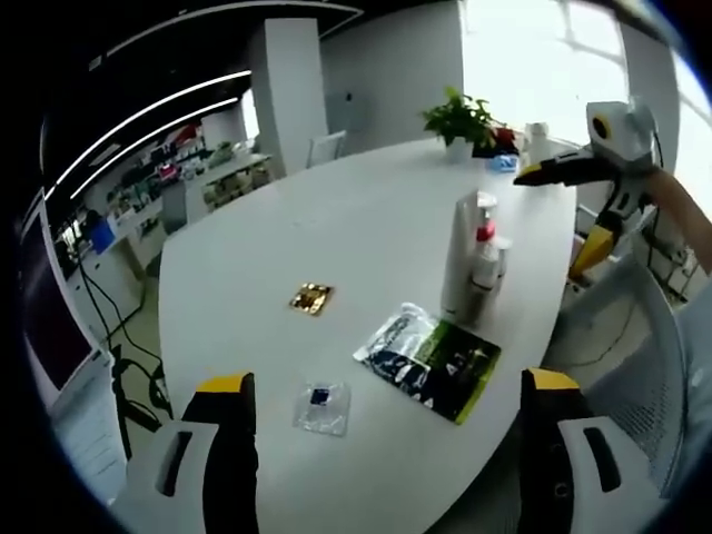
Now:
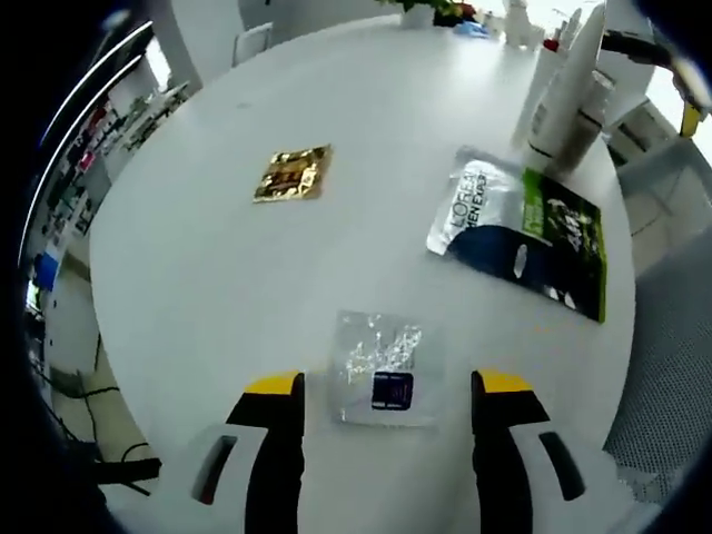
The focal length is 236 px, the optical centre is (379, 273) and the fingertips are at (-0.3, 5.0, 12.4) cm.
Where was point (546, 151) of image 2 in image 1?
[450, 309]
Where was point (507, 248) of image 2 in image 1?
[398, 366]
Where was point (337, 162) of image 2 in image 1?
[335, 299]
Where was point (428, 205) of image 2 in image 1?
[367, 333]
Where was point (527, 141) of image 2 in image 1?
[442, 303]
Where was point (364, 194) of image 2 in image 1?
[339, 321]
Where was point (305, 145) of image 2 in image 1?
[323, 281]
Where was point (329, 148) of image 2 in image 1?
[334, 289]
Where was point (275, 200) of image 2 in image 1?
[297, 311]
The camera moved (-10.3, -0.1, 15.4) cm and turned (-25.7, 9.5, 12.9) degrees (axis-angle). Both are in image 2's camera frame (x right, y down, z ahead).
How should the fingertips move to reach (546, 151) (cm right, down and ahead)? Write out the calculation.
In image 1: (450, 309)
Lens distortion: too large to triangulate
Depth by eye ≈ 13.8 cm
Right of the camera ≈ 13.8 cm
Down from the camera ≈ -10.0 cm
From the fingertips = (right, down, depth) - fingertips = (13.8, -10.0, 13.8) - (-0.3, 5.0, 12.4) = (14.1, -15.0, 1.4) cm
Would closing now pinch that exact spot? no
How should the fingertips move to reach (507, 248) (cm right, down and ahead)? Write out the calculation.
In image 1: (398, 366)
Lens distortion: too large to triangulate
Depth by eye ≈ 14.4 cm
Right of the camera ≈ 8.8 cm
Down from the camera ≈ -1.7 cm
From the fingertips = (right, down, depth) - fingertips = (8.8, -1.7, 14.4) - (-0.3, 5.0, 12.4) = (9.1, -6.7, 2.0) cm
Would closing now pinch that exact spot? no
